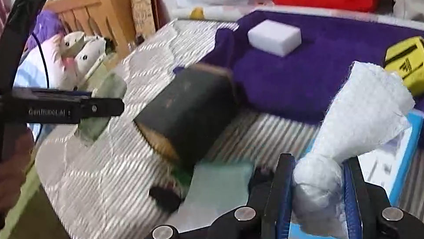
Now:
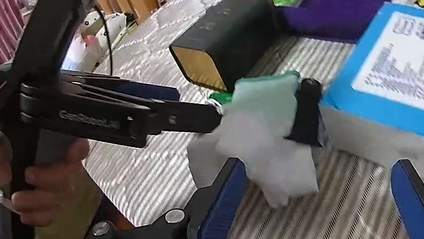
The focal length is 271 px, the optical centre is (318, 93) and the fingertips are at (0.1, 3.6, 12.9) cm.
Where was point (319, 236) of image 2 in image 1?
out of view
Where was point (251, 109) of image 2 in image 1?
[207, 196]
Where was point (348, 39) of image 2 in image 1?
[308, 119]
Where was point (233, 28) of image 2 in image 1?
[191, 107]
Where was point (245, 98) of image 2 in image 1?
[202, 184]
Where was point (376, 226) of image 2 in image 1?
out of view
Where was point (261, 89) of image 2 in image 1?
[217, 176]
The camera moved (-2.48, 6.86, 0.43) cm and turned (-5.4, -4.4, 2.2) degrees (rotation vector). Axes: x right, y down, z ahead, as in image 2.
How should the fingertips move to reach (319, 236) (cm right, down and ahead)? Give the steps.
Match in image 1: out of view, so can't triangulate
Depth by eye ≈ 18.1 cm
Right of the camera ≈ 0.0 cm
Down from the camera ≈ 10.5 cm
From the fingertips = (right, down, depth) − fingertips = (0.0, 10.5, 18.1) − (0.1, 3.6, 12.9) = (-0.1, 6.9, 5.2) cm
If I closed now, would that point be between the fingertips? no
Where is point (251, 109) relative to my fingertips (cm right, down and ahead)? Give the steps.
Match in image 1: (207, 196)
Lens distortion: too large to triangulate
Depth by eye ≈ 24.0 cm
Right of the camera ≈ -6.1 cm
Down from the camera ≈ 1.4 cm
From the fingertips = (right, down, depth) − fingertips = (-6.1, 1.4, 24.0) − (0.1, 3.6, 12.9) = (-6.2, -2.2, 11.1) cm
If I closed now, would that point be between the fingertips? no
